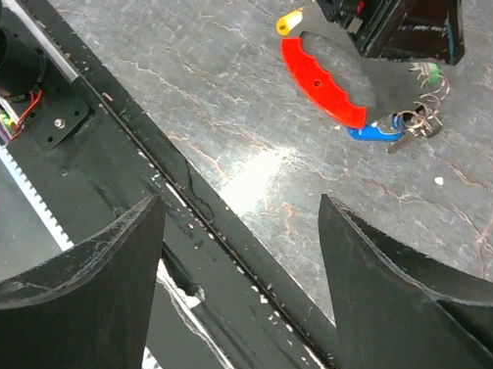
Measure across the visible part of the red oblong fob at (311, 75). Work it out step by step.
Real size ≈ 11.4 cm
Endpoints: (281, 42), (360, 128)
Apparent size = √((360 - 281)² + (128 - 42)²) = 117 px
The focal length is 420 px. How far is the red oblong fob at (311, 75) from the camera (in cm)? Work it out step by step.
Depth = focal length × real size / apparent size = 420 × 11.4 / 117 = 40.9 cm
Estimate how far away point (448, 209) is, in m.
0.352
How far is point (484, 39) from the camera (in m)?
0.375
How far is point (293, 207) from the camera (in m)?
0.384
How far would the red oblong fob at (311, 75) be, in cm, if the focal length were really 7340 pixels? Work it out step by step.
Depth = focal length × real size / apparent size = 7340 × 11.4 / 117 = 715.2 cm
